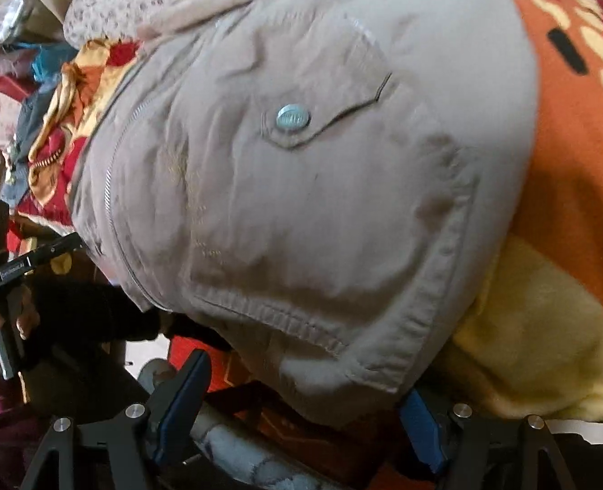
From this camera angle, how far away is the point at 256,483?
186 millimetres

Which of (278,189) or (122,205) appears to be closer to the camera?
(278,189)

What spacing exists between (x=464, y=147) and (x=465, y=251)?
33mm

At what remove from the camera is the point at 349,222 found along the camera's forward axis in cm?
9.3

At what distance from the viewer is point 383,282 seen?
8.9cm

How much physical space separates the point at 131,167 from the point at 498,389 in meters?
0.215

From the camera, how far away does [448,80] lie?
7.6cm

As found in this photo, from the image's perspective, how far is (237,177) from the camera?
0.364ft

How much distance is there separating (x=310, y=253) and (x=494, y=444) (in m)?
0.090

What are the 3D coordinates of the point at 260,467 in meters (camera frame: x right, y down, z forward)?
(-0.037, 0.206, 0.198)

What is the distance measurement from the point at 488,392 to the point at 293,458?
0.222 metres

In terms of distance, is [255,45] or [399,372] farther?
[255,45]

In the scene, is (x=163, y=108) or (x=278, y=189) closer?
(x=278, y=189)

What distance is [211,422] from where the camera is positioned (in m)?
0.257

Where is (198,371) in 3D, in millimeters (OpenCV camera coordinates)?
(-39, 47, 91)

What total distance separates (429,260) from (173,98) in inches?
6.46

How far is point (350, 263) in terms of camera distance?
9.3 centimetres

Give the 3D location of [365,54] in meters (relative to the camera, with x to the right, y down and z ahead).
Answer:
(0.028, -0.085, 0.099)

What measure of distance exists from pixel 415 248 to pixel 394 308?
0.070 ft

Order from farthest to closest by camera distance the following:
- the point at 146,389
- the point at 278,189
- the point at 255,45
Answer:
the point at 146,389
the point at 255,45
the point at 278,189

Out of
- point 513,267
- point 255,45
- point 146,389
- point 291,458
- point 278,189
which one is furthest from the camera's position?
point 146,389

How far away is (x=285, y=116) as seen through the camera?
109 mm

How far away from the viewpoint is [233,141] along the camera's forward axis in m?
0.114
